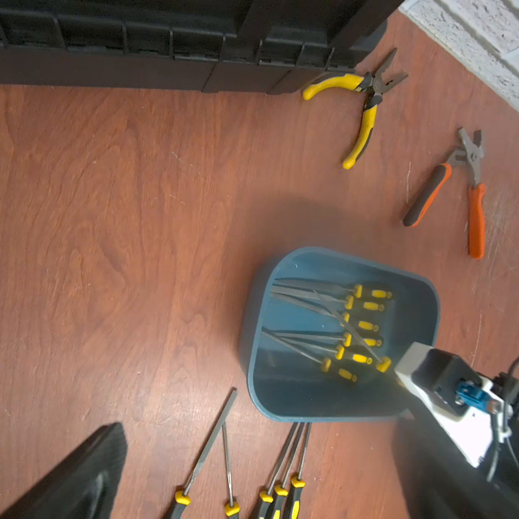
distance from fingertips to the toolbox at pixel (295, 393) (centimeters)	25
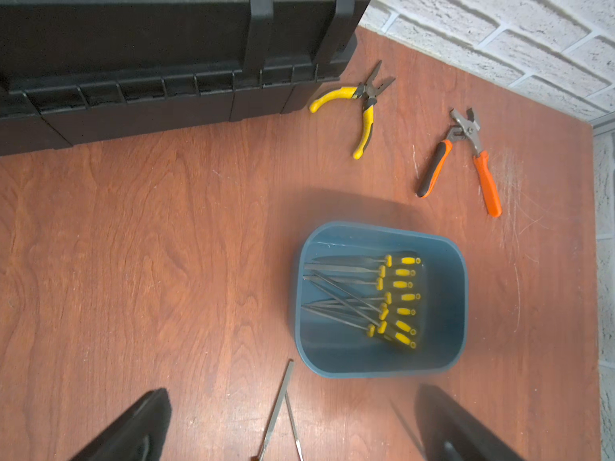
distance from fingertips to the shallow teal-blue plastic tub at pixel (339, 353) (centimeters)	27
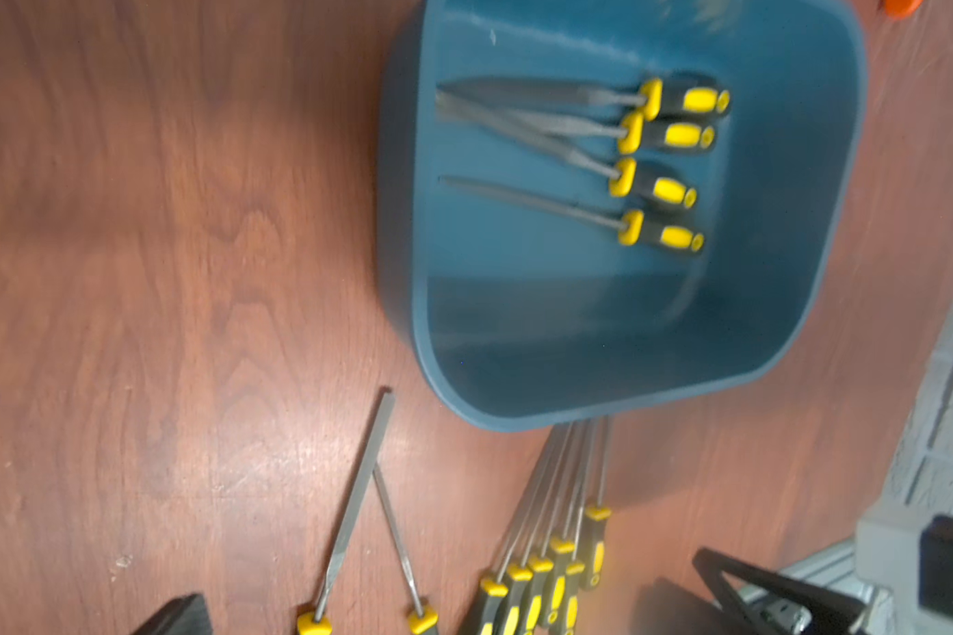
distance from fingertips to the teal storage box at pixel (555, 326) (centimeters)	19
